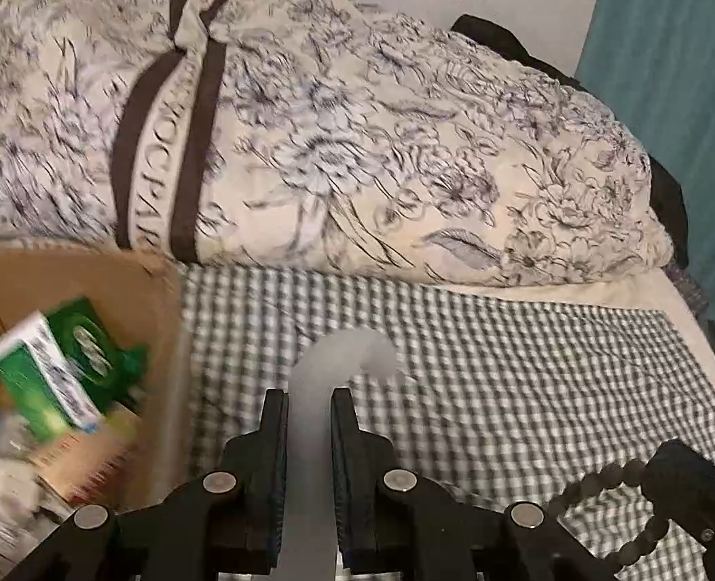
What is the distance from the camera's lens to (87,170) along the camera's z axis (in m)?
0.425

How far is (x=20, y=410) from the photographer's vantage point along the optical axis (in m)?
0.245

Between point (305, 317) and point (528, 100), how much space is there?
57.2 centimetres

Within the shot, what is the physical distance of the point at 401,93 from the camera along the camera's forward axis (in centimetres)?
56.8

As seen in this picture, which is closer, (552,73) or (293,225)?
(293,225)

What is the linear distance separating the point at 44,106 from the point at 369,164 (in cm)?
44.9

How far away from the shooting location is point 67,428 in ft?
0.812

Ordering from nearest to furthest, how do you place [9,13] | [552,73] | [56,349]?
[56,349] → [9,13] → [552,73]

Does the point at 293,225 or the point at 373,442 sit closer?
the point at 373,442

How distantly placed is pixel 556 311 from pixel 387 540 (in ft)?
1.843

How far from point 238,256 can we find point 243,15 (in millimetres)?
469

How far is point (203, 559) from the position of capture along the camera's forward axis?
2.27 inches

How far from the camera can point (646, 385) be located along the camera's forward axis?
0.473 meters

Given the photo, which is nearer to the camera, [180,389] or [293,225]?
[180,389]

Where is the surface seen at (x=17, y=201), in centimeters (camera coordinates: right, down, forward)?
(-43.9, -12.0, 40.4)

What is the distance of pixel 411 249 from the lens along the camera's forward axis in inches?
20.16

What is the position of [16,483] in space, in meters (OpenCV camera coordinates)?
(-0.235, 0.138, 0.197)

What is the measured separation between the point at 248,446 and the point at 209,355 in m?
0.328

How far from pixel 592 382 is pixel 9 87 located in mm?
925

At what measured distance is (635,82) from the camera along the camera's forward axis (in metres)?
1.088

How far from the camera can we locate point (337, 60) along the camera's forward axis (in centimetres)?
60.3

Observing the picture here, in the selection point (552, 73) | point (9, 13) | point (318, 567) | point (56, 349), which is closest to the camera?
point (318, 567)

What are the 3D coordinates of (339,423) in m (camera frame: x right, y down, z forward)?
(-0.004, 0.036, 0.110)
